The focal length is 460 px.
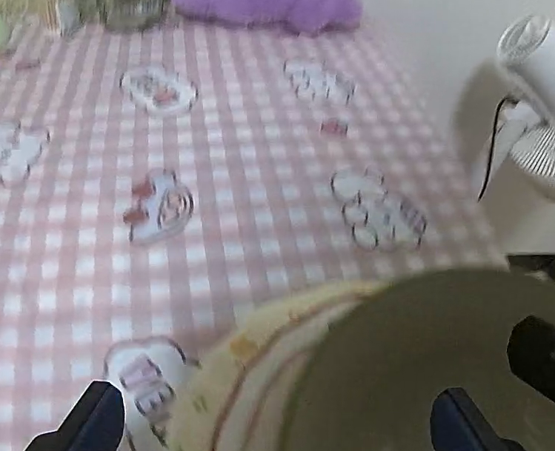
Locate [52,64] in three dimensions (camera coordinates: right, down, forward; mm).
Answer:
(-235, -175, 420)

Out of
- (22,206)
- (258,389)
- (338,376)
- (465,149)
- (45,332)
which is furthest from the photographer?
(465,149)

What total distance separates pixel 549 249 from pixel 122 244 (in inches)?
49.19

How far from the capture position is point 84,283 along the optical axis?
25.9 cm

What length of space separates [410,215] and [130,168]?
0.209 metres

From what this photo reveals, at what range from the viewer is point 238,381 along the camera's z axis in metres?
0.184

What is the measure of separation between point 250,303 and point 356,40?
0.380 metres

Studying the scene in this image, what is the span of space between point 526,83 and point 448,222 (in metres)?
0.335

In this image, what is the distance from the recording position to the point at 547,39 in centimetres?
45.7

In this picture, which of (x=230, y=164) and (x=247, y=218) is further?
(x=230, y=164)

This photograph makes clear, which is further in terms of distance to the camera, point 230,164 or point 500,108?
point 500,108

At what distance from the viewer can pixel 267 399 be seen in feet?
0.593

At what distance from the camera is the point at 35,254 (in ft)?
0.878

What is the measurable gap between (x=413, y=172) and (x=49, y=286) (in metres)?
0.283

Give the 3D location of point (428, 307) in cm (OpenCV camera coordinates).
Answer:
(4.6, 2.5, 13.2)

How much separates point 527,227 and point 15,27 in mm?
1178

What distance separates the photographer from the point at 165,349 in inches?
9.35

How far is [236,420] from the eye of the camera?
172mm

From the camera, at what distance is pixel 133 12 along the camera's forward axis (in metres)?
0.457

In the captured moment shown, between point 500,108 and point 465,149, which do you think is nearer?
point 500,108

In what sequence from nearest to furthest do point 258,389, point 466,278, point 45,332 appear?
1. point 466,278
2. point 258,389
3. point 45,332

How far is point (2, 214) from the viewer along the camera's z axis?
0.285 metres

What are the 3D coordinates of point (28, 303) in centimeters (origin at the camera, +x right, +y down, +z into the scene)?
(-15.1, 4.5, 24.4)
